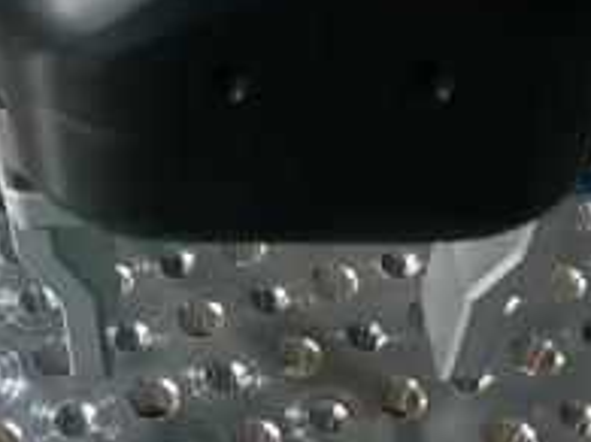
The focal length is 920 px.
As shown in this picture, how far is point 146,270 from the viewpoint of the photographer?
0.181 meters

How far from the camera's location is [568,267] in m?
0.192

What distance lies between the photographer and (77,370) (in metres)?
0.159

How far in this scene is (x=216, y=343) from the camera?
0.562ft

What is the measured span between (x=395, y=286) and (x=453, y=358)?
0.029m

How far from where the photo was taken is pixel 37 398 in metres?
0.159

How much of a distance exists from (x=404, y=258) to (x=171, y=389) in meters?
0.056

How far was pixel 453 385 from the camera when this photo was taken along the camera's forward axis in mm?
170

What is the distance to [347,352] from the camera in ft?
0.567

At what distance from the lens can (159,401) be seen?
166 mm

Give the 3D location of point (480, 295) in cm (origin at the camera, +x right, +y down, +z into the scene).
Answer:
(2.8, 1.1, 14.4)

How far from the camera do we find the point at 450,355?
15.8cm

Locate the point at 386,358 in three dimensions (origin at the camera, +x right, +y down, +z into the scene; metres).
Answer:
(0.017, 0.026, 0.173)

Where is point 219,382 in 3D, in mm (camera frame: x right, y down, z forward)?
(-14, 30, 166)

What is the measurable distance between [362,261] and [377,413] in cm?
3.5

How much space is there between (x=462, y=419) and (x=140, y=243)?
71mm
